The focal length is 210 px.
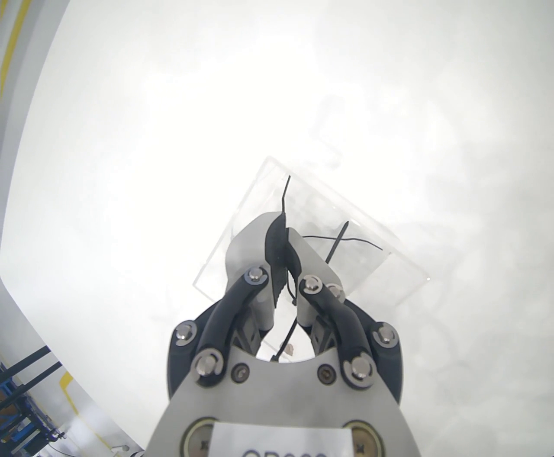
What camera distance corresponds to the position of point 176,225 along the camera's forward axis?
0.566 ft

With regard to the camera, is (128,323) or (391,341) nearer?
(391,341)

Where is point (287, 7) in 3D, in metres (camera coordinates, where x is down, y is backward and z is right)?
(-0.125, -0.109, 0.003)

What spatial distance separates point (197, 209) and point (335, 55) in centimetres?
13.6

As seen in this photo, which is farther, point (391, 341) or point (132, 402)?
point (132, 402)

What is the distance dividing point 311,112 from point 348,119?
22 millimetres

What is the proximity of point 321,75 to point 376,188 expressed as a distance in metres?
0.072

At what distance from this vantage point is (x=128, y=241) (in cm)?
19.5

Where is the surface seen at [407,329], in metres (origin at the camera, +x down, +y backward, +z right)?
(0.071, -0.141, 0.088)

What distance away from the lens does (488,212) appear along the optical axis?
109 mm

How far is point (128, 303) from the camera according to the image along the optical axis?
0.727 feet

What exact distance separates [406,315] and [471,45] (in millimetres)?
160

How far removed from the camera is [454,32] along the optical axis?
0.091m

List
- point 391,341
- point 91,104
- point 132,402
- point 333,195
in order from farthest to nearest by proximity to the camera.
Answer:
point 132,402
point 91,104
point 333,195
point 391,341

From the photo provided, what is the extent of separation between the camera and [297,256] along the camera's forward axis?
0.334 ft

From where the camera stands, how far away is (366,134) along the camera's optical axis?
11.6cm

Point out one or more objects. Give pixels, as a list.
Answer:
- clear box [390,272]
- thin black zip tie [285,192]

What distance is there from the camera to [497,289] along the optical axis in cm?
11.8
